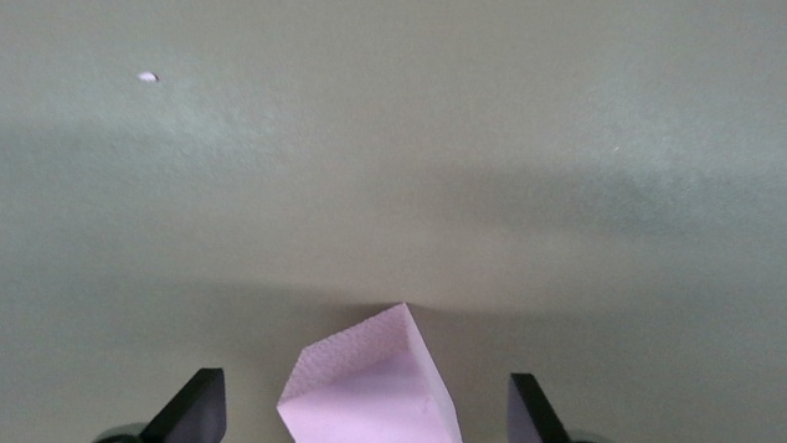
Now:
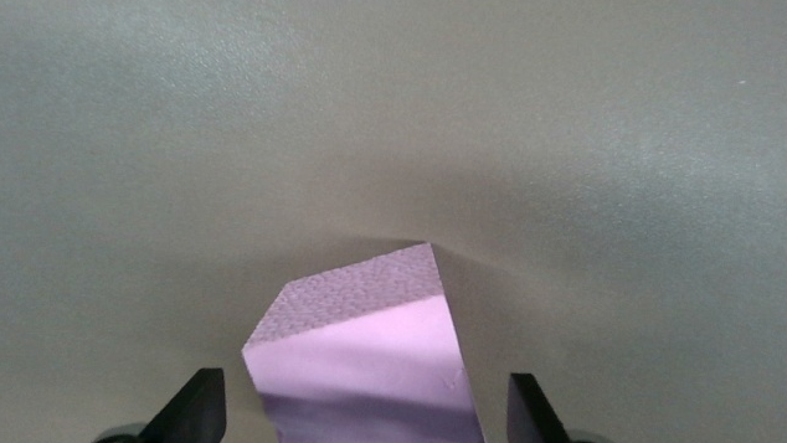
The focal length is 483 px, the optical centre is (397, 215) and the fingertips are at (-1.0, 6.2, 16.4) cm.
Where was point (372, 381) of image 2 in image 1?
[369, 416]
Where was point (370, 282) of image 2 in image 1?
[362, 342]
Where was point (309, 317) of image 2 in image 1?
[320, 375]
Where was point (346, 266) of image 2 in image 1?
[345, 329]
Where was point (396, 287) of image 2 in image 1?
[379, 345]
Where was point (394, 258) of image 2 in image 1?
[379, 319]
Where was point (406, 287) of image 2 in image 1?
[385, 344]
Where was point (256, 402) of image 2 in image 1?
out of view
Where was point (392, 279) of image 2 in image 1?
[377, 338]
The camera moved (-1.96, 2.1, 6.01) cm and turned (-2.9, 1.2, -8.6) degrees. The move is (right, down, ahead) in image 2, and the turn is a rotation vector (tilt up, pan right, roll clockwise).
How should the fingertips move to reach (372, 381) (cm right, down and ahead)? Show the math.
Match in image 1: (369, 416)
Lens distortion: small
Without the rotation = (369, 416) rotated by (2.9, -1.2, 8.6) degrees = (332, 381)
Disparity in x = 332 − 372 = -40 px
Pixels from centre = 332 − 397 = -65 px
Depth = (focal length × move right − pixels from centre × move ahead) / disparity = (483 × (-1.96) − (-65) × 6.01) / (-40) = (-946.68 − (-390.65)) / (-40) = -556.03 / (-40) = 13.9 cm
Right of the camera = (x − centre x) × depth / focal length = (372 − 397) × 13.9 / 483 = -0.7 cm
Down from the camera = (y − centre y) × depth / focal length = (381 − 215) × 13.9 / 483 = 4.8 cm
From the fingertips = (right, down, depth) − fingertips = (-0.7, 4.8, 13.9) − (-1.0, 6.2, 16.4) = (0.3, -1.4, -2.5) cm
Between the fingers? maybe
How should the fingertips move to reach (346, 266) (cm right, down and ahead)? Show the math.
Match in image 1: (345, 329)
Lens distortion: small
Without the rotation = (345, 329) rotated by (2.9, -1.2, 8.6) degrees = (321, 294)
Disparity in y = 294 − 266 = 28 px
Pixels from centre = 294 − 215 = 79 px
Depth = (focal length × move down − pixels from centre × move ahead) / disparity = (483 × 2.1 − 79 × 6.01) / 28 = (1014.3 − 474.79) / 28 = 539.51 / 28 = 19.3 cm
Right of the camera = (x − centre x) × depth / focal length = (346 − 397) × 19.3 / 483 = -2.0 cm
Down from the camera = (y − centre y) × depth / focal length = (266 − 215) × 19.3 / 483 = 2.0 cm
From the fingertips = (right, down, depth) − fingertips = (-2.0, 2.0, 19.3) − (-1.0, 6.2, 16.4) = (-1.0, -4.2, 2.9) cm
Between the fingers? no
